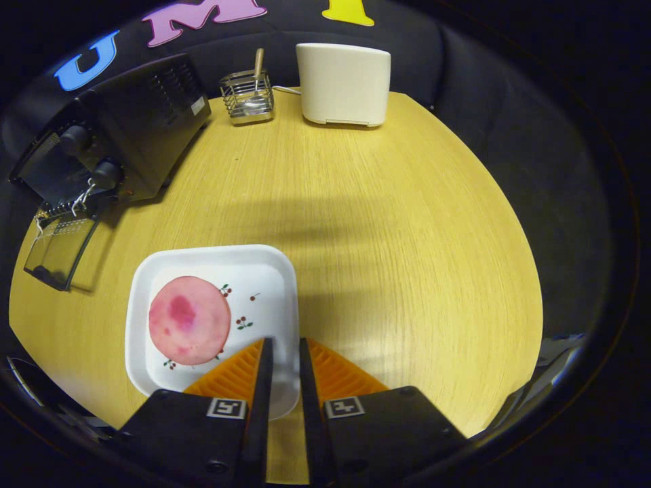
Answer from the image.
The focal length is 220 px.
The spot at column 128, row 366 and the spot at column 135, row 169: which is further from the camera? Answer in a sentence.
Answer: Between the spot at column 128, row 366 and the spot at column 135, row 169, the greater distance from the camera belongs to the spot at column 135, row 169.
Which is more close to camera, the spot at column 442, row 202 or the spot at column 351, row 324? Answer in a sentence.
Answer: Looking at the spot at column 442, row 202 and the spot at column 351, row 324, the camera sits closer to the spot at column 351, row 324.
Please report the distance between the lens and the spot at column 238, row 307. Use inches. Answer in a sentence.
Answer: The range from the camera to the spot at column 238, row 307 is 6.2 inches.
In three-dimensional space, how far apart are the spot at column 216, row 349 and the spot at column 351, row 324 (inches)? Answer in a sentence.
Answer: The distance of the spot at column 216, row 349 from the spot at column 351, row 324 is about 4.2 inches.
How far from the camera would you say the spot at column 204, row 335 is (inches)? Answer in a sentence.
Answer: The photo places the spot at column 204, row 335 at a depth of 5.5 inches.
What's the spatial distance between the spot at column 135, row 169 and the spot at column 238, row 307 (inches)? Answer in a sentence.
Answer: Measured in 3D, the distance from the spot at column 135, row 169 to the spot at column 238, row 307 is 7.9 inches.
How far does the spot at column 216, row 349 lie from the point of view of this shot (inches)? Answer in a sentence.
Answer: The distance from the camera to the spot at column 216, row 349 comes out to 5.4 inches.
